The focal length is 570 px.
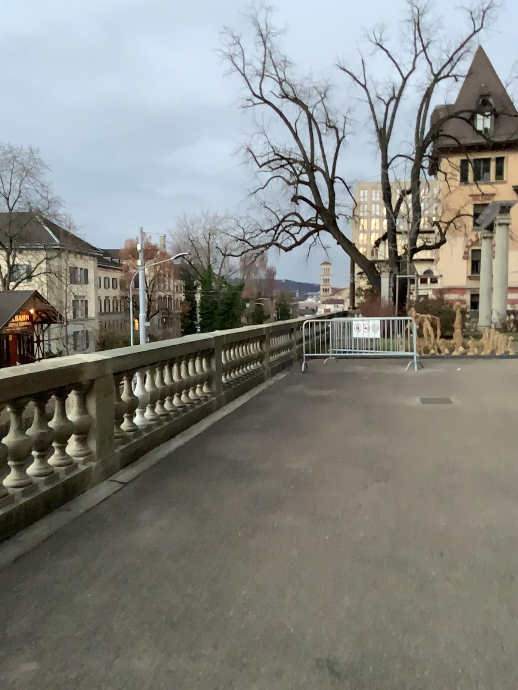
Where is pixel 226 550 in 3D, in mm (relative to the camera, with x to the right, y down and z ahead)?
(-191, 1301, 3494)

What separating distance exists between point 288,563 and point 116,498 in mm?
1715

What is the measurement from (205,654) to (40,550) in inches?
60.7

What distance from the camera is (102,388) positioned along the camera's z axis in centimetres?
486

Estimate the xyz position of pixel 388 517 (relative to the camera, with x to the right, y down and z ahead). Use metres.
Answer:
(0.89, 1.23, 3.88)

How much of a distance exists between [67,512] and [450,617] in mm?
2698

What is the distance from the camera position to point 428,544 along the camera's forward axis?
136 inches

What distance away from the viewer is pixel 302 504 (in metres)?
4.22

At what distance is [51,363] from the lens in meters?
4.06

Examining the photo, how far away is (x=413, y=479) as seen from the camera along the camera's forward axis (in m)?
4.62

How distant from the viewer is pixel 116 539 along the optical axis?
12.1 feet

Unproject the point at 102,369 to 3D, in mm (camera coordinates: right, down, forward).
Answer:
(-1310, 269, 4816)

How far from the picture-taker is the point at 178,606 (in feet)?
9.38

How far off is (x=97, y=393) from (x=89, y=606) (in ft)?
7.22

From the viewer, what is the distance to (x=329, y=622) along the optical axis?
2.67 meters

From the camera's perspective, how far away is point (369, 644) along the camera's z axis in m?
2.49
